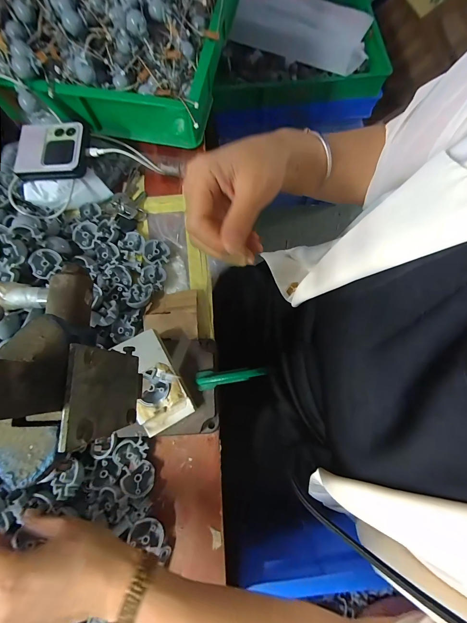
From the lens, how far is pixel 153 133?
0.450m

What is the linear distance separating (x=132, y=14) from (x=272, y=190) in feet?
1.354

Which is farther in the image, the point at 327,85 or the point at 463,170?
the point at 327,85

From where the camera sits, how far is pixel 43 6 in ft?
1.377

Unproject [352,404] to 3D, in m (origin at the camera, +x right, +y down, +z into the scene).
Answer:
(0.101, 0.078, 0.235)

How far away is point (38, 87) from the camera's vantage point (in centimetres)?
41.6

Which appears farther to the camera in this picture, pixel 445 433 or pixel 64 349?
pixel 445 433

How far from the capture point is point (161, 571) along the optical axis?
0.238 metres

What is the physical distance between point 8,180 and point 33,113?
0.344ft

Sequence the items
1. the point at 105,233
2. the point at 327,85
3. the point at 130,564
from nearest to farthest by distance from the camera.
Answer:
the point at 130,564 < the point at 105,233 < the point at 327,85

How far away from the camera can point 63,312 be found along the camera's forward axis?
0.185 metres

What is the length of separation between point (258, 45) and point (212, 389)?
1.158 m

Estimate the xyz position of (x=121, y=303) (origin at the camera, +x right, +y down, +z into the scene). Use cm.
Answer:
(-15.2, -1.1, 37.8)

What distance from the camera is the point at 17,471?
129mm

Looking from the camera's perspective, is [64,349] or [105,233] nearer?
[64,349]

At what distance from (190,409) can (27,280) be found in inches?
10.99

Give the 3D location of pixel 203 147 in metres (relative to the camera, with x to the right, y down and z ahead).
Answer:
(-0.050, -0.275, 0.466)

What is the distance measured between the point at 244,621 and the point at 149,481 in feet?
0.509

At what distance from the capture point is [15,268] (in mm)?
349

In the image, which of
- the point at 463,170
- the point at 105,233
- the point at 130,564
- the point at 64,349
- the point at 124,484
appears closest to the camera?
the point at 64,349

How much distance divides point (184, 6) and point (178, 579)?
0.733 m

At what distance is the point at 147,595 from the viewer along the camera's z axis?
0.724ft

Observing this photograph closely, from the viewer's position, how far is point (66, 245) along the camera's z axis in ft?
1.287
